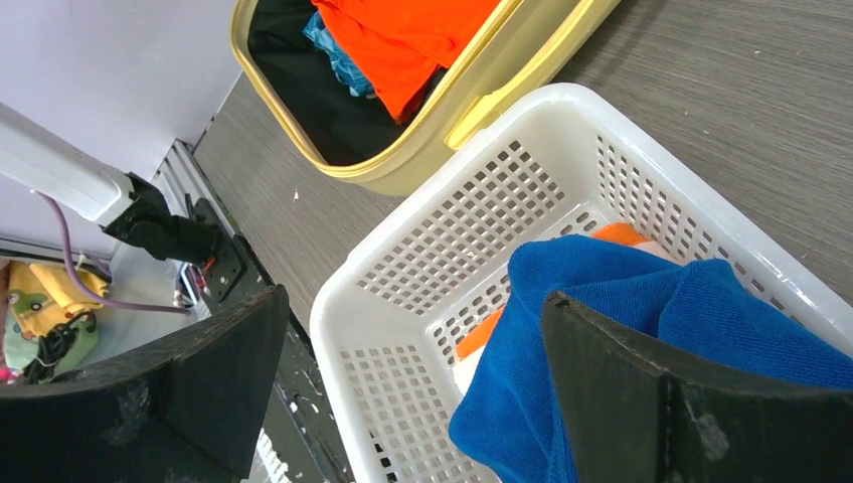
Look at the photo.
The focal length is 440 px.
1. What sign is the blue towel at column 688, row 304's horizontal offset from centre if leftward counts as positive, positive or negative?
Negative
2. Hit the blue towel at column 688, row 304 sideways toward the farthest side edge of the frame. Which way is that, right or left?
Left
